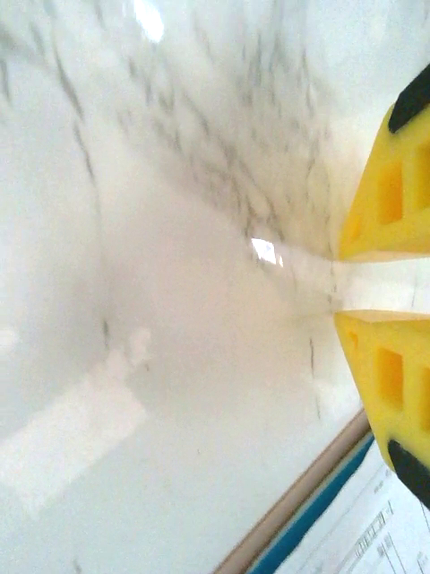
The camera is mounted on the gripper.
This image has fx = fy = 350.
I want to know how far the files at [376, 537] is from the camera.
Around 4.9 inches
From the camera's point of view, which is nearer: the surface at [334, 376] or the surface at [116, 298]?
The surface at [116, 298]
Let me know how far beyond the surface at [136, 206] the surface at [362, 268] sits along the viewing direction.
Around 1.3 inches
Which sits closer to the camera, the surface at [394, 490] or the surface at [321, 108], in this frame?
The surface at [321, 108]
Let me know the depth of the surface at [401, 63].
Around 3.6 inches
